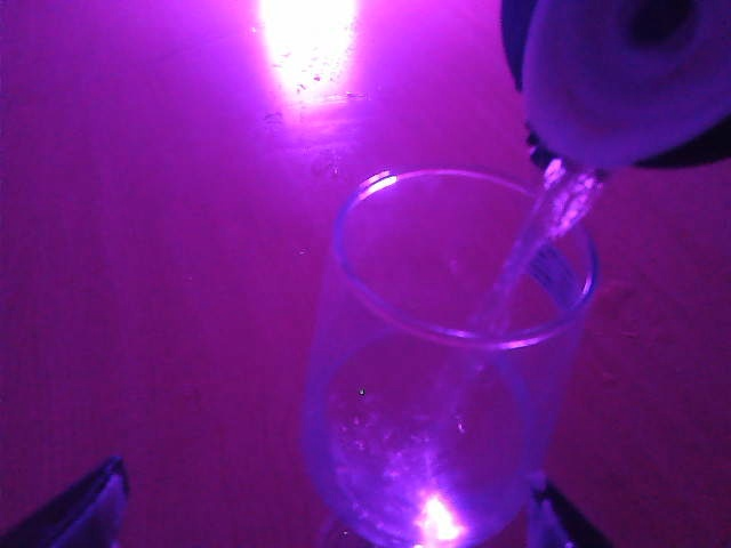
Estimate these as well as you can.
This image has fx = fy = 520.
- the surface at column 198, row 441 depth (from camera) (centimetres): 31
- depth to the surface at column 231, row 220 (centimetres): 44
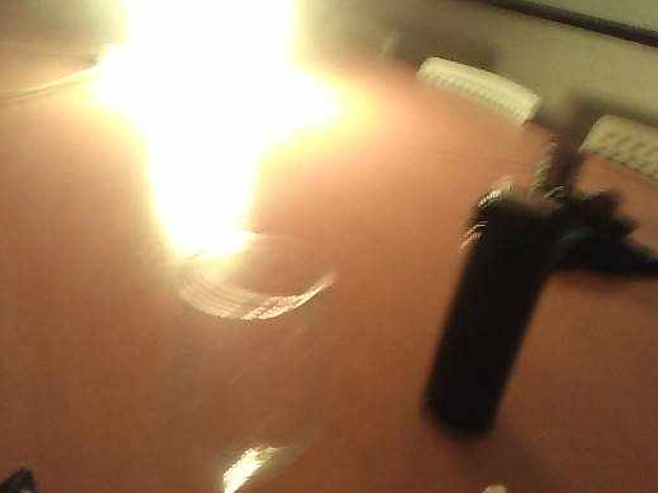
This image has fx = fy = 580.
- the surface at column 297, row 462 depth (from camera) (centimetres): 44
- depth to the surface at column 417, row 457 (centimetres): 47
